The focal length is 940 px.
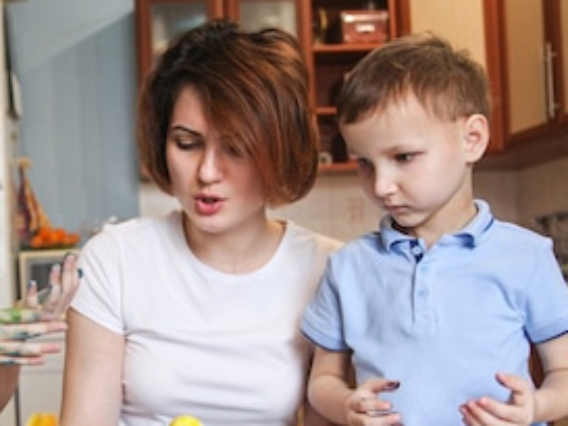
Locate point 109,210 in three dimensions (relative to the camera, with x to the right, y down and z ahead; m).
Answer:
(-0.89, -0.01, 4.77)

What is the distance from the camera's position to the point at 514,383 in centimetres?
115

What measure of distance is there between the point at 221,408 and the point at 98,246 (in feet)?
1.18

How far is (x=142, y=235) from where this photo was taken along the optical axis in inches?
65.2

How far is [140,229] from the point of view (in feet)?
5.49

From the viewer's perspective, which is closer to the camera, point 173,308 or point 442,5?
point 173,308

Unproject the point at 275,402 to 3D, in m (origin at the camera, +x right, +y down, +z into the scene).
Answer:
(-0.01, 0.31, 1.56)

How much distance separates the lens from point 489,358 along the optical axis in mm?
1384

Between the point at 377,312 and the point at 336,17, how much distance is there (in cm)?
352

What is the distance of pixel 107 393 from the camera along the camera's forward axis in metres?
1.53

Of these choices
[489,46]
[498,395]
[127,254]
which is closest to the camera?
[498,395]

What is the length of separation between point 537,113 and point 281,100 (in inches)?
109

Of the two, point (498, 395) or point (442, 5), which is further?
point (442, 5)

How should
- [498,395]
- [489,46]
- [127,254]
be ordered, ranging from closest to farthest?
[498,395], [127,254], [489,46]

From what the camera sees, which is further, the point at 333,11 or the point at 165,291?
the point at 333,11

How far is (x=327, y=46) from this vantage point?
15.2 feet

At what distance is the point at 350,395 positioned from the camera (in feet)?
4.16

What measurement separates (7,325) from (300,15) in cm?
372

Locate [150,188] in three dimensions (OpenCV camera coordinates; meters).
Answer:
(-0.68, -0.13, 4.78)

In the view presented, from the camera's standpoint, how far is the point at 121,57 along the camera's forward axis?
482 cm

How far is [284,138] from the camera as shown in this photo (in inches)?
60.2

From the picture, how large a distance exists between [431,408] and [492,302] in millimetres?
174

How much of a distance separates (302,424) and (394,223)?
0.38 metres
